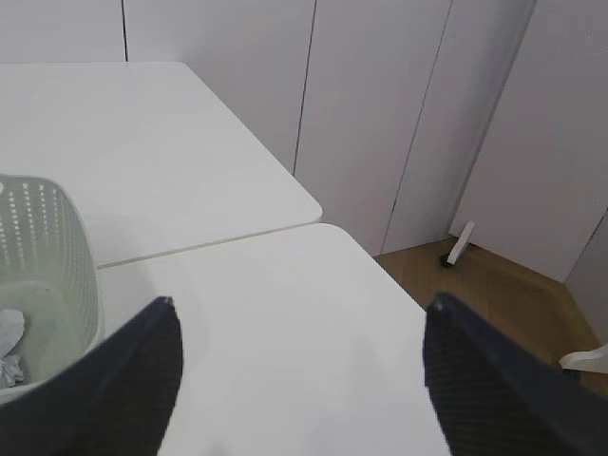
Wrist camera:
Question: How far would my fingertips travel in a straight line to get to the basket at 47,247 in mm?
Answer: Approximately 339 millimeters

